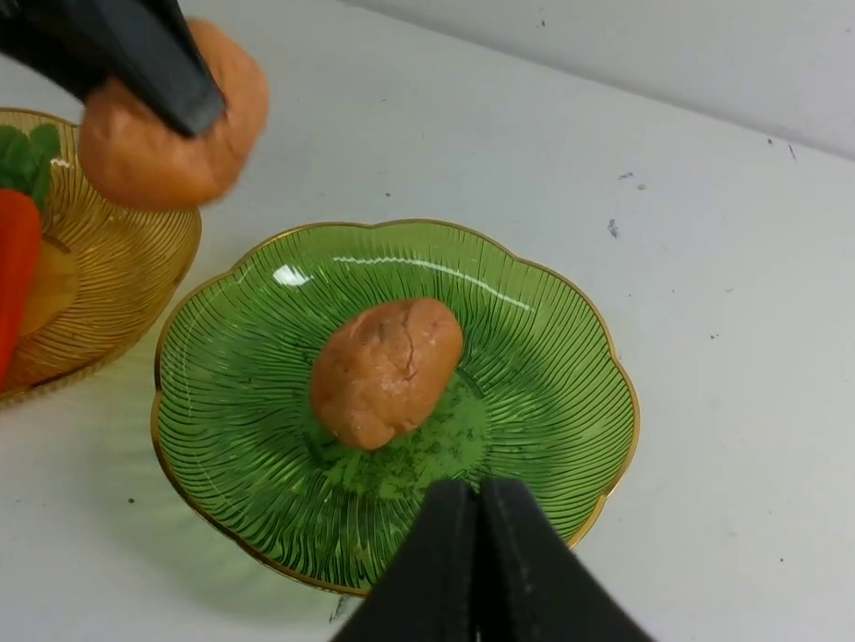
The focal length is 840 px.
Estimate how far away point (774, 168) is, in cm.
70.0
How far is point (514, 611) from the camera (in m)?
0.082
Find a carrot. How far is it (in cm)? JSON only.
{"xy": [11, 174], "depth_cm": 51.4}
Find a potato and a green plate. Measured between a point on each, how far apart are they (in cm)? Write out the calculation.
Potato: at (389, 358), depth ~ 41.7 cm
Green plate: at (310, 500), depth ~ 42.1 cm
Gap in the image plane ~ 8.2 cm
Depth gap = 42.1 - 41.7 = 0.4 cm
Straight-line distance = sqrt(gap in the image plane**2 + depth gap**2) = sqrt(8.2**2 + 0.4**2) = 8.2 cm
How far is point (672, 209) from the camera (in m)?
0.644
